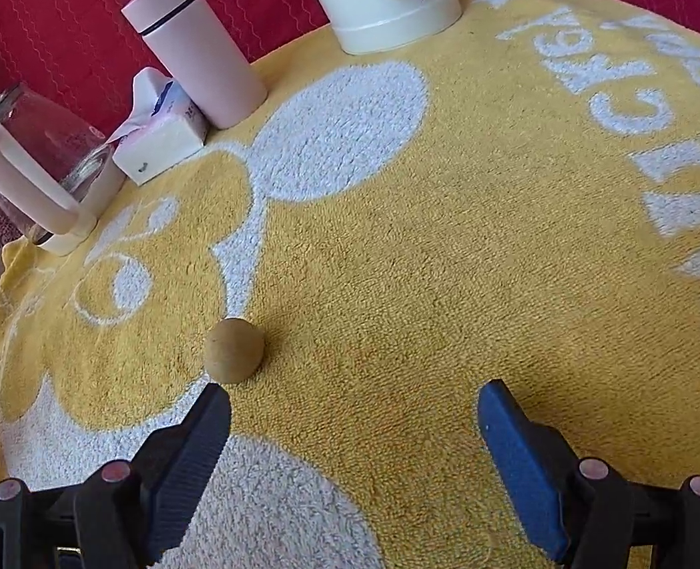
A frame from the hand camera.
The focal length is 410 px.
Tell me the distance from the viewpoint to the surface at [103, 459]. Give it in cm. I'd estimate 18.1 cm.
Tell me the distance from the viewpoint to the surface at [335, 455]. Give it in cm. I'd estimate 13.5 cm.
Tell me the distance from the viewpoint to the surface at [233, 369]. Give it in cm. I'd estimate 16.0 cm.
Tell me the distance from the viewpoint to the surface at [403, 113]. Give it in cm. I'd estimate 23.3 cm.
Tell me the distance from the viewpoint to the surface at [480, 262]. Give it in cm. I'd estimate 15.3 cm.
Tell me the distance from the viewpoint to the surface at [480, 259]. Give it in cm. I'd estimate 15.4 cm.
